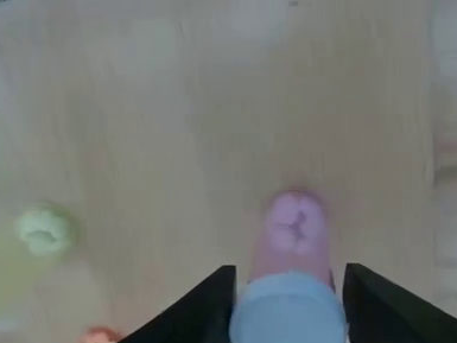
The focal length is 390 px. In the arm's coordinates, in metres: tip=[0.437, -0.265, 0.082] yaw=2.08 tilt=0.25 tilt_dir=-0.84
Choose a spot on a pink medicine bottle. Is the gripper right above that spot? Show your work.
Pink medicine bottle: pixel (285, 283)
Where the gripper would land: (293, 279)
Offset right in the picture ~ 0.001 m
Offset up in the picture ~ 0.012 m
Picture right, in the arm's axes = (cos(yaw), sin(yaw)) = (cos(2.08), sin(2.08)) = (-0.487, 0.873)
Picture up, in the arm's axes = (-sin(yaw), cos(yaw)) = (-0.873, -0.487)
Move = offset right * picture right + offset up * picture up = 0.001 * (-0.487, 0.873) + 0.012 * (-0.873, -0.487) = (-0.011, -0.005) m
Target = tip + move = (0.437, -0.265) + (-0.011, -0.005) = (0.426, -0.270) m
Length of the move = sqrt((-0.011)**2 + (-0.005)**2) = 0.012 m
Lined up (within 0.02 m)? 0.012 < 0.02, so yes
